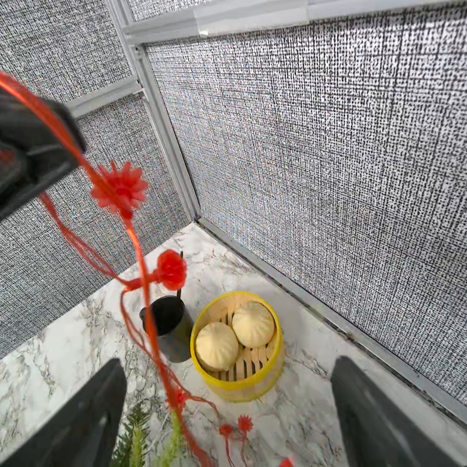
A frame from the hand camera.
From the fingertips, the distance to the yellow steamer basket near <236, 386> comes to 36.3 cm.
